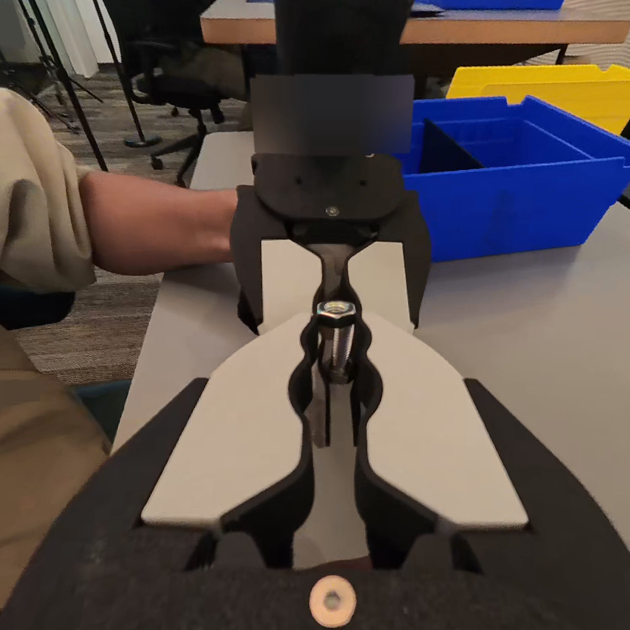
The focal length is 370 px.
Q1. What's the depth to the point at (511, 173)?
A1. 13.0 in

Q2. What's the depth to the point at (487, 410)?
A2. 3.2 in

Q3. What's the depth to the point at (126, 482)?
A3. 2.7 in

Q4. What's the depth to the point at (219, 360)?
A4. 12.1 in

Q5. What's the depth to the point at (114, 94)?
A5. 151.7 in

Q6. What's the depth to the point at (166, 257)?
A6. 14.6 in

